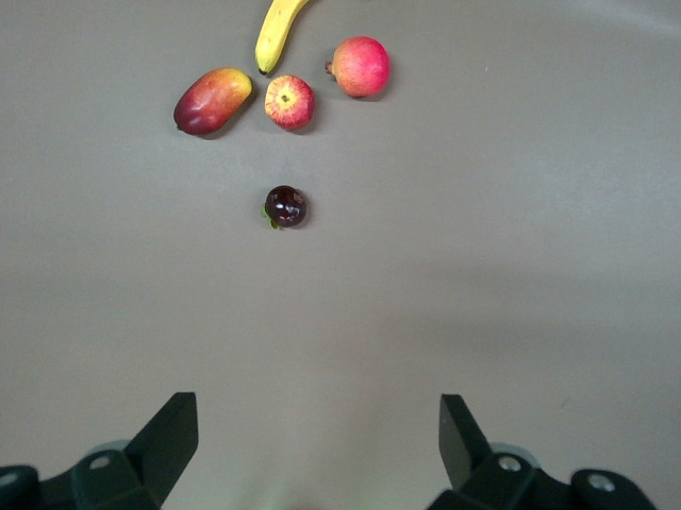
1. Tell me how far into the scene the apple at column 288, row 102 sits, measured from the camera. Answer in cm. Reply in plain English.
In this image, the depth of the apple at column 288, row 102 is roughly 55.2 cm.
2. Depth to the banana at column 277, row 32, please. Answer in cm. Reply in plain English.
The range from the camera to the banana at column 277, row 32 is 57.0 cm.
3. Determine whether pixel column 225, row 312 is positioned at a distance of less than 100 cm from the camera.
Yes.
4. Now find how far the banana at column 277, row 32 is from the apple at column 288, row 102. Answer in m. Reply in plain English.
The distance of the apple at column 288, row 102 from the banana at column 277, row 32 is about 0.109 m.
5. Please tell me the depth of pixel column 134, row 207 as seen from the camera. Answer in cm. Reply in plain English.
Looking through the camera, pixel column 134, row 207 is about 64.8 cm away.
